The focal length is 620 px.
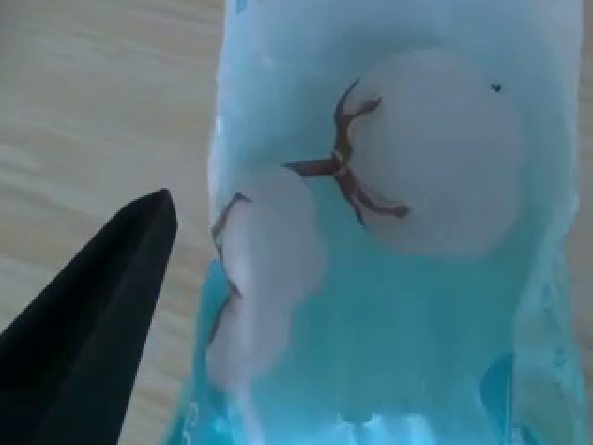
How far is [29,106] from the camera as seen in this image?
10.18 inches

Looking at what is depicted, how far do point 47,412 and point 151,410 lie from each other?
5.21 inches

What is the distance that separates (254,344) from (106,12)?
0.186m

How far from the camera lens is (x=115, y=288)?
0.099 meters

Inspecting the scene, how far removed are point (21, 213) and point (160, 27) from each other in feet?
0.288

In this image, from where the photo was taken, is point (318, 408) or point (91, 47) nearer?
point (318, 408)

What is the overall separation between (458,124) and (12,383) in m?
0.098

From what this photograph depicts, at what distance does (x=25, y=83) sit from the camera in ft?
0.862

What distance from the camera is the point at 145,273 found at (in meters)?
0.111

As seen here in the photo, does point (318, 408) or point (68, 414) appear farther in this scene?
point (318, 408)

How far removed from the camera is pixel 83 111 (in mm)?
250

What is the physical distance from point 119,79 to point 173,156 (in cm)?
4.3

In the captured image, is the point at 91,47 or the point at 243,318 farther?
the point at 91,47

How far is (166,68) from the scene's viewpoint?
0.803ft

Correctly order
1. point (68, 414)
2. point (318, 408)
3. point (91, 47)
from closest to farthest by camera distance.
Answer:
1. point (68, 414)
2. point (318, 408)
3. point (91, 47)

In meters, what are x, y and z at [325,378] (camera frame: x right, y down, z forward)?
(0.006, 0.032, 0.125)

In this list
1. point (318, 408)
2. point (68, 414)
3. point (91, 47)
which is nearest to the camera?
point (68, 414)

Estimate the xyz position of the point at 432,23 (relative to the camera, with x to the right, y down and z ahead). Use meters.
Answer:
(0.033, -0.047, 0.146)

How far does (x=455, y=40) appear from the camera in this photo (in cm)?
14.3

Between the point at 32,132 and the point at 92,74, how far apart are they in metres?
0.032

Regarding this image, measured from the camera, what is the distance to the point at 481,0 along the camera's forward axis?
14.4 cm

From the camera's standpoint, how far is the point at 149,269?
11.3cm

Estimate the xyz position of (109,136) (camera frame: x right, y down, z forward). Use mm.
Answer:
(-68, -31, 243)
